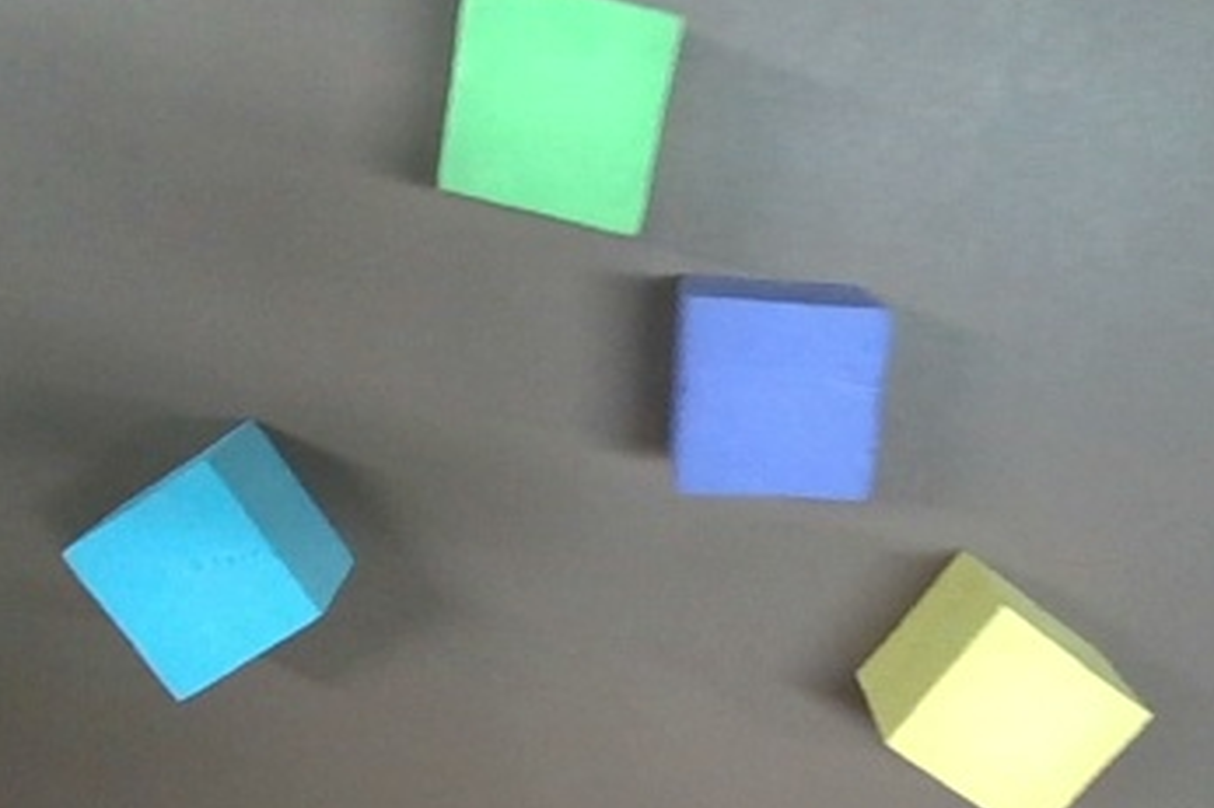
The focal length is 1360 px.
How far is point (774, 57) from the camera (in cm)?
42.0
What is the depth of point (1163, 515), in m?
0.464
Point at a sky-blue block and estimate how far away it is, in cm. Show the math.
Position in the image: (218, 561)
Edge pixels: (121, 629), (309, 501)
Apparent size = sqrt((309 - 121)^2 + (629 - 501)^2) = 227 px
Physical size: about 7.4 cm
Distance = focal length * physical size / apparent size = 1360 * 7.4 / 227 = 44.3 cm
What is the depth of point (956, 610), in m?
0.446
